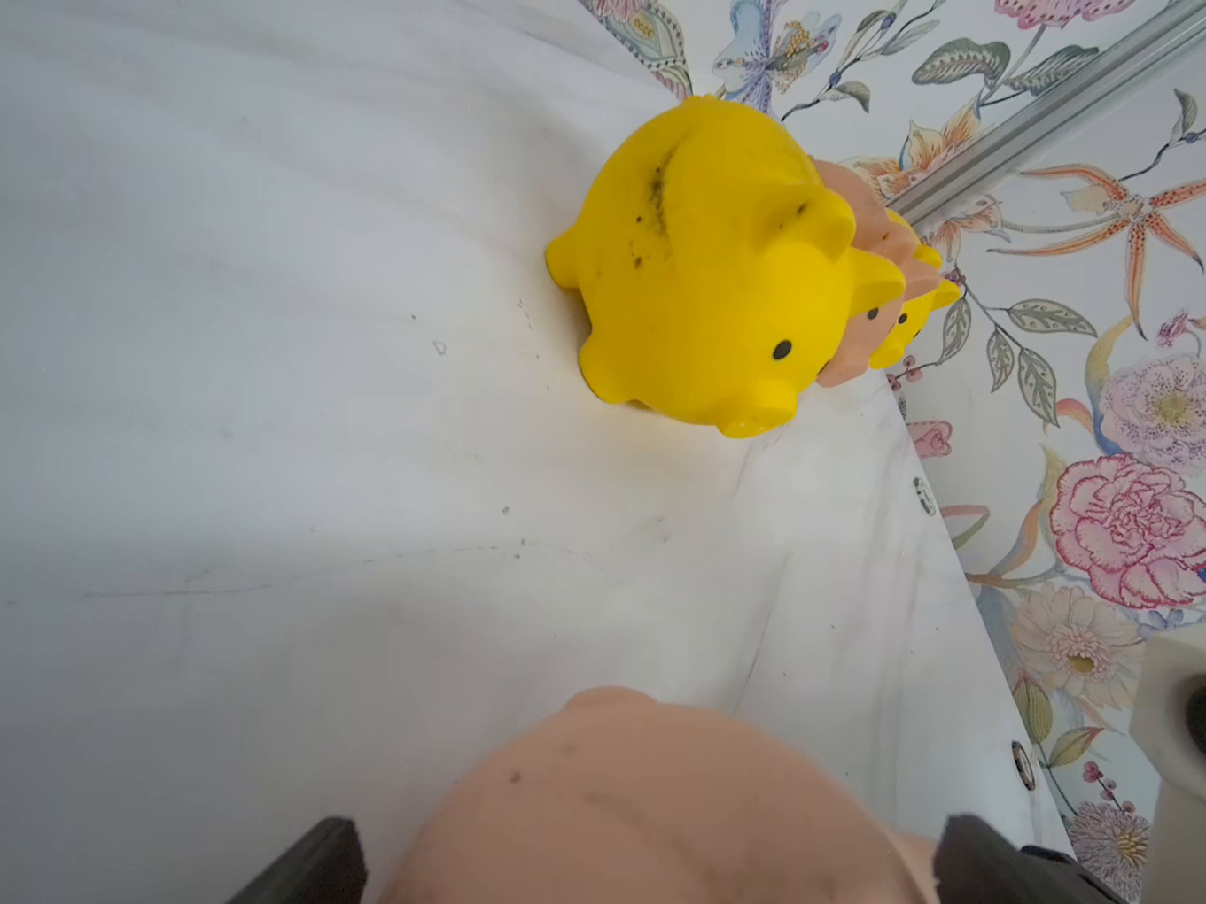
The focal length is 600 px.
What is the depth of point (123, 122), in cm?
13.5
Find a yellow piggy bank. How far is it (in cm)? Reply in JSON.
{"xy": [721, 278], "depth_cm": 19.0}
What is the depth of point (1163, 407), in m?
0.60
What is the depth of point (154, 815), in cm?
10.0
